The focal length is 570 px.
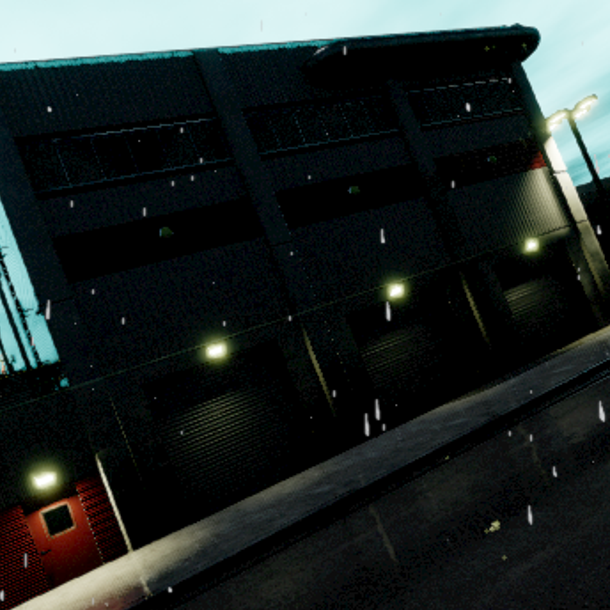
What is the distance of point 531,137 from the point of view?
29387 millimetres

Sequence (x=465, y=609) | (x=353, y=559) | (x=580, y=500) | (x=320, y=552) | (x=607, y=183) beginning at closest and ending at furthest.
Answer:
(x=465, y=609) → (x=580, y=500) → (x=353, y=559) → (x=320, y=552) → (x=607, y=183)

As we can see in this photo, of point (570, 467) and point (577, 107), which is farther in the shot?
point (577, 107)

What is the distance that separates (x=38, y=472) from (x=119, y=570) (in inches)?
141

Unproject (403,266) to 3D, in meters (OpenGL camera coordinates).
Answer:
(3.61, 1.34, -23.04)

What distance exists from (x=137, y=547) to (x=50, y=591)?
250 cm

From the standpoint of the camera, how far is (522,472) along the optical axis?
1086cm

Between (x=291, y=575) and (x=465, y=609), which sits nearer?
(x=465, y=609)

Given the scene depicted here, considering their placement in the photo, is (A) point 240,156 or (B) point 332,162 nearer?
(A) point 240,156

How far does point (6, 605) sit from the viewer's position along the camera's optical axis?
12.8 m

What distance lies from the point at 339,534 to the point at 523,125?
79.8 ft

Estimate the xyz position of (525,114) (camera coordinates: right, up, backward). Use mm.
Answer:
(9993, 8674, -29607)

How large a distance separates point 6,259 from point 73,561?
11.1 meters

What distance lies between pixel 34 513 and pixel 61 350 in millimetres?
4551

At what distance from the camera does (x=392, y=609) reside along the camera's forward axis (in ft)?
22.7

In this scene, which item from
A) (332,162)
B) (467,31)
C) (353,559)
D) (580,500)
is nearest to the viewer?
(580,500)

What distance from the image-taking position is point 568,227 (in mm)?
28814

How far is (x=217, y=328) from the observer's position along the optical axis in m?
18.2

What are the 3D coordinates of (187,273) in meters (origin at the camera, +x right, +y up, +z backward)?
(-3.92, 0.95, -18.28)

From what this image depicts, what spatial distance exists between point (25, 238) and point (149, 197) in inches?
168

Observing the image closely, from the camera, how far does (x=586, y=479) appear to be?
937 centimetres

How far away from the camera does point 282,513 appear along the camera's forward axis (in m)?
13.0

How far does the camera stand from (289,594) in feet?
27.7
